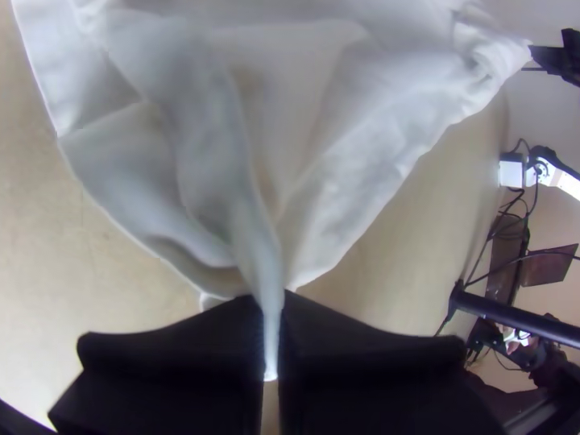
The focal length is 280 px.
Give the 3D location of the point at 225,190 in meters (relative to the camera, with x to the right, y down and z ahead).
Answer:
(-0.025, -0.011, 0.107)

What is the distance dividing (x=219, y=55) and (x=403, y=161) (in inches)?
5.61

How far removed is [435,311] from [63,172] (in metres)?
0.372

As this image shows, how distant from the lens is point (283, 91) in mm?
125

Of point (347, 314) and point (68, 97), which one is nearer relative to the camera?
point (68, 97)

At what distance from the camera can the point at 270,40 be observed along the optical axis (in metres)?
0.113

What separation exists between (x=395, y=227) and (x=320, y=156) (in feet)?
0.297

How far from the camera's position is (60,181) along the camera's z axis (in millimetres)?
72

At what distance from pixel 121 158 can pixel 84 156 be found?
0.56 inches

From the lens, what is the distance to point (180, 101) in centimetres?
9.6

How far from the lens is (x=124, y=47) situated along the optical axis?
0.075 metres

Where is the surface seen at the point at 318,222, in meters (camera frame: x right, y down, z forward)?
(0.015, 0.003, 0.143)

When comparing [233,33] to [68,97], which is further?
[233,33]

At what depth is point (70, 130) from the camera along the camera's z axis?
0.070 m

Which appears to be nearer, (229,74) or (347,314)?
(229,74)

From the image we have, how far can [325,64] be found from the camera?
0.447ft

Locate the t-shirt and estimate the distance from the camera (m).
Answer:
(370, 161), 0.164 m

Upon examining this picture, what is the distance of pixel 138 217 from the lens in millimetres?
91
